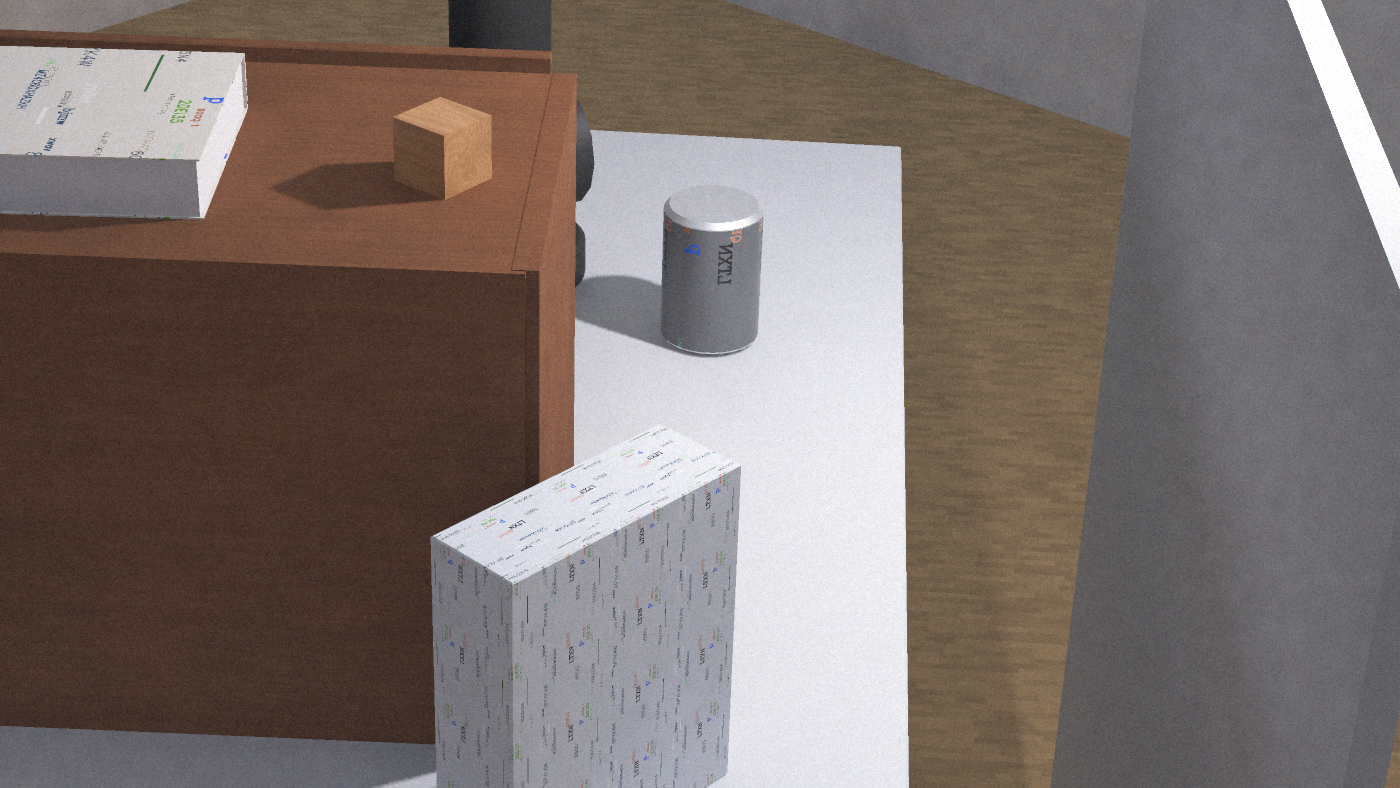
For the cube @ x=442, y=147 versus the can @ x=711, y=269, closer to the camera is the cube.
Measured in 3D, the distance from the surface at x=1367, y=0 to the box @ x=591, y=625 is 3.13 meters.
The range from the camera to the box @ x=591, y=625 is 1.32 meters.
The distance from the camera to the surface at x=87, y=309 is 1.35 meters.
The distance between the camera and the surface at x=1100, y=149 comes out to 4.50 meters.
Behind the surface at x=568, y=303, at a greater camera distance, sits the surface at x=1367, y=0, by 2.55 meters.
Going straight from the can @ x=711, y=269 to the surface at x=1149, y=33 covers 0.52 meters.
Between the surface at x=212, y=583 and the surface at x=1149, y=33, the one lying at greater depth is the surface at x=1149, y=33.
